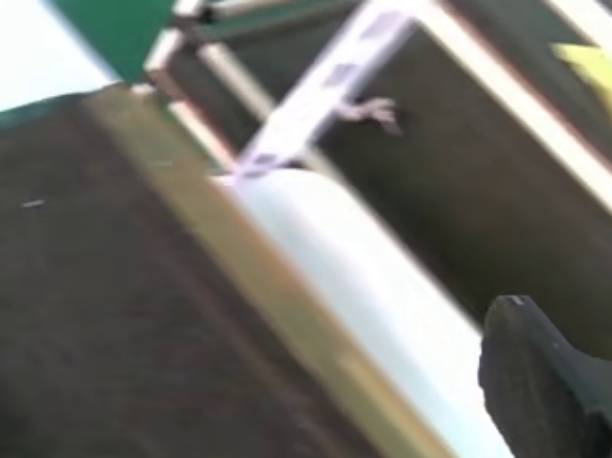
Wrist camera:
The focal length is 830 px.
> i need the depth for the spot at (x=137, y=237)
Roughly 44 centimeters.
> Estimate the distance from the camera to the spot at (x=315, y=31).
It's 145 centimeters away.
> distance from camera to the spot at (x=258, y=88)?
The depth is 127 centimeters.
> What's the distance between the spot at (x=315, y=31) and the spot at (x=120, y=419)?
I'd say 117 centimeters.
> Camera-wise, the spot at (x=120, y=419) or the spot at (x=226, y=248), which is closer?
The spot at (x=120, y=419) is closer to the camera.
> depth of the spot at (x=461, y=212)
It's about 140 centimeters away.
